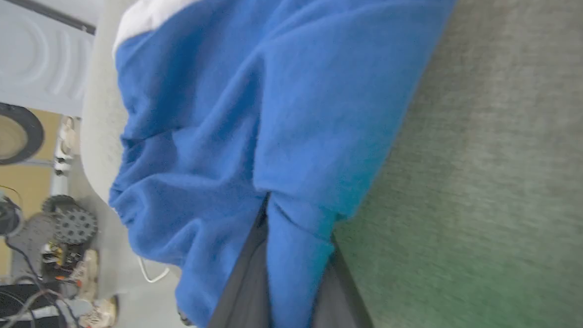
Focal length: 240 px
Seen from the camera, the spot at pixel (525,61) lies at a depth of 7.2 centimetres.
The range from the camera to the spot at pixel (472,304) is 7.8 centimetres.
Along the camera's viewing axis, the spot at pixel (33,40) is 121.2 centimetres out.
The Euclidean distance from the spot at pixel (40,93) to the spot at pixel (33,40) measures 26.4 centimetres.
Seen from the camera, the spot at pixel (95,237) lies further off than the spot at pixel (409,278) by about 134.8 centimetres.
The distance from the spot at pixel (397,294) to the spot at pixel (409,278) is 0.9 centimetres.
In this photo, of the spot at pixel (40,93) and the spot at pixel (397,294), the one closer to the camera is the spot at pixel (397,294).
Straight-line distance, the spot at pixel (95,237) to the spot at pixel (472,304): 190.2 centimetres.
